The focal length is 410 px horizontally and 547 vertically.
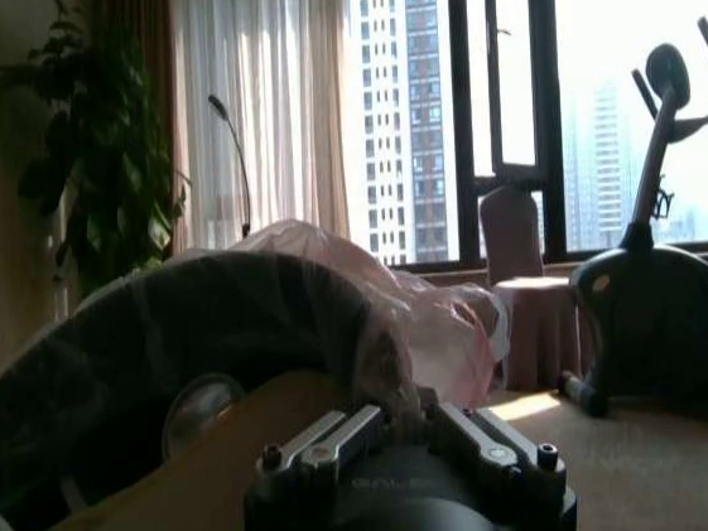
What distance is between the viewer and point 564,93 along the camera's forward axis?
2802 mm

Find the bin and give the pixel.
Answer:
[206,314]

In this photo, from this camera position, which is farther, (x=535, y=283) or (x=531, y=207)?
(x=531, y=207)

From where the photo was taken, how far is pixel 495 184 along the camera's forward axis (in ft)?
9.444

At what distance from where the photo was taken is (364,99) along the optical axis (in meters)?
2.977

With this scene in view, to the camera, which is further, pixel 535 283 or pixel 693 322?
pixel 535 283

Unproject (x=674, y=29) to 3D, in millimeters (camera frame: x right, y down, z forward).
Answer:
(2200, -1215, 2681)

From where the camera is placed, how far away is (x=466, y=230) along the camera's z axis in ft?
9.471

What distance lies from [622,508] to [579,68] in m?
2.436

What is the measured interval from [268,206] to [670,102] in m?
2.326

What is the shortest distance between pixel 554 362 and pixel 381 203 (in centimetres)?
140.7

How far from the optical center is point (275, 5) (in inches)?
112.62

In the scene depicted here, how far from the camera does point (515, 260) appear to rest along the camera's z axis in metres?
2.594

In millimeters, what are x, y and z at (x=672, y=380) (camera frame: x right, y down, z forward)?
(1428, 387, 1753)

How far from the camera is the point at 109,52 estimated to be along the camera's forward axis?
6.795 ft

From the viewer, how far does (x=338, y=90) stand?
2.753 metres

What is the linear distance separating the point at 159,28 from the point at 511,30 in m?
2.423
